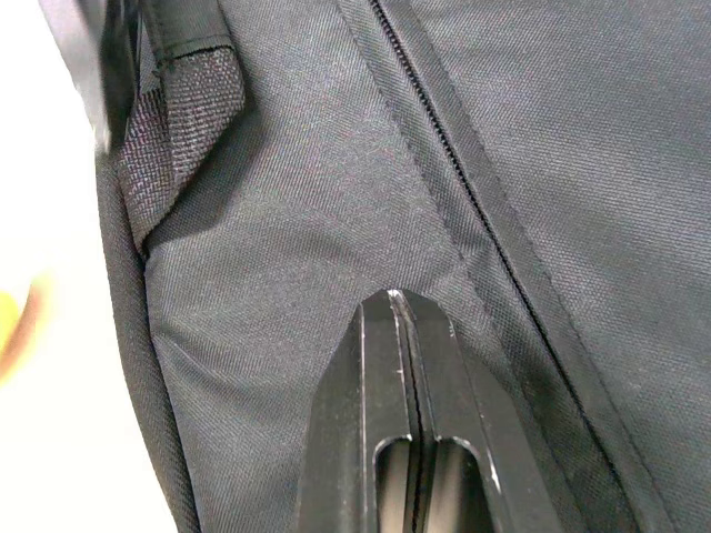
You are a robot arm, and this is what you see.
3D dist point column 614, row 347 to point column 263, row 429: 7.7 cm.
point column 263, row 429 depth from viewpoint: 9.8 cm.
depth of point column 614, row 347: 8.8 cm.
